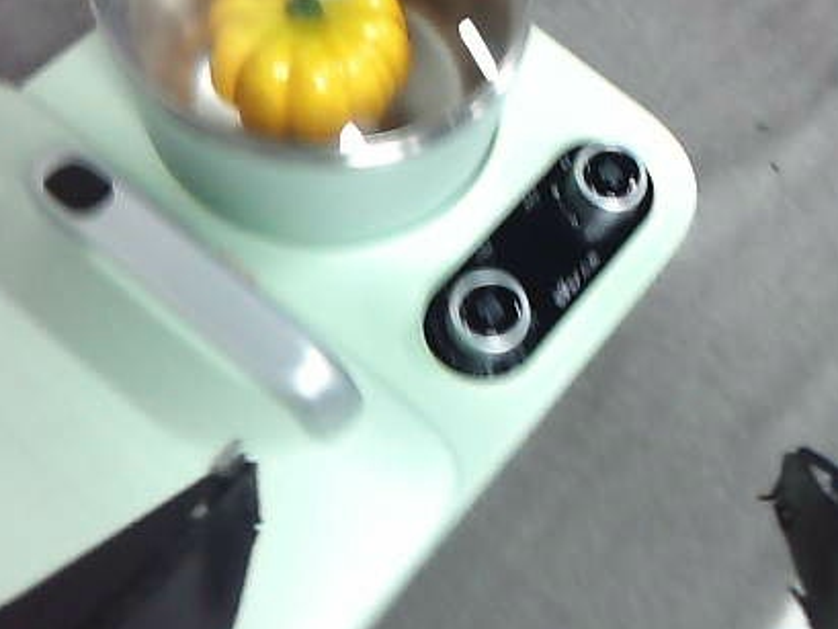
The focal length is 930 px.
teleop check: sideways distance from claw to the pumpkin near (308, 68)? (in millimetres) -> left by 83mm
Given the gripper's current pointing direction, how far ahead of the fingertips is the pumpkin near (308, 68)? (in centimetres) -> 25.7cm
